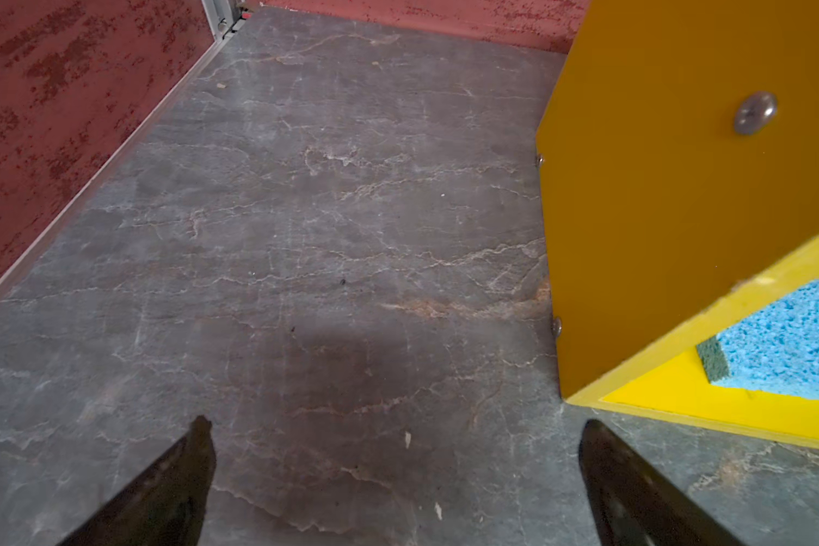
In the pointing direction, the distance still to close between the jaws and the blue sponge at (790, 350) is 8 centimeters.
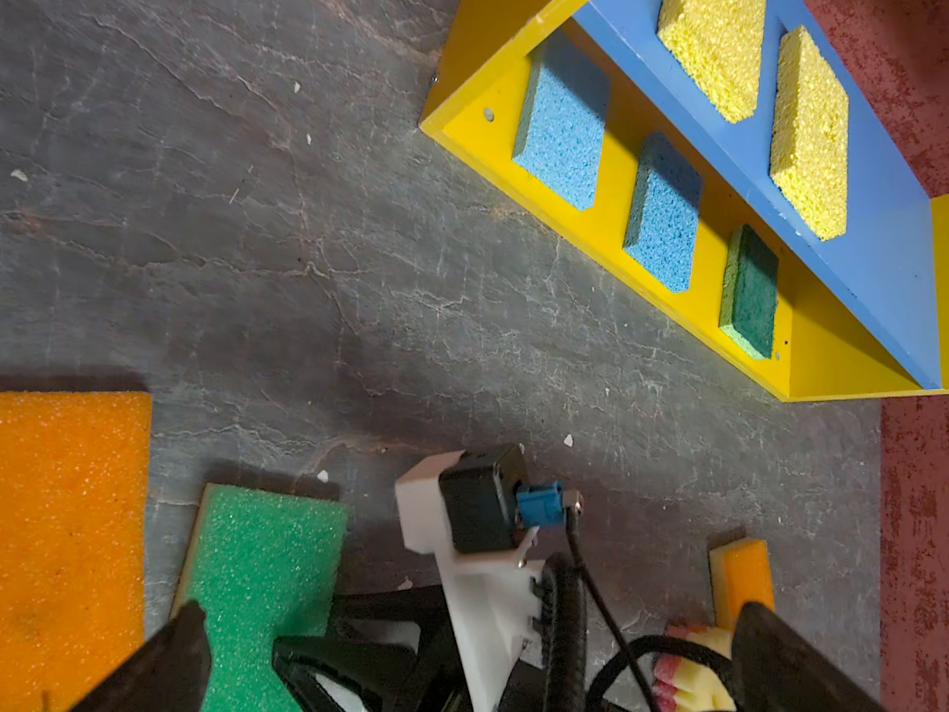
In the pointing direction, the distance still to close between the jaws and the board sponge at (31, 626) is 7 centimeters.
